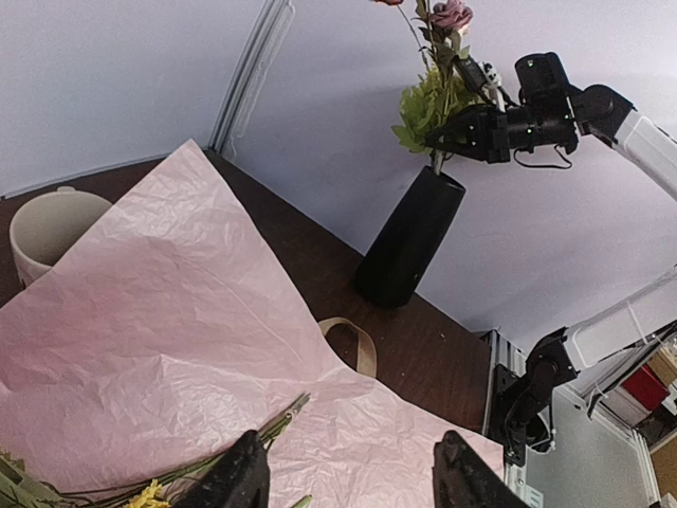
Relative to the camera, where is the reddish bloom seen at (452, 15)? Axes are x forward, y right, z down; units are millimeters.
335, 123, -291
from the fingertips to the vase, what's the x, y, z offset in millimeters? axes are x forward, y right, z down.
422, 64, -44
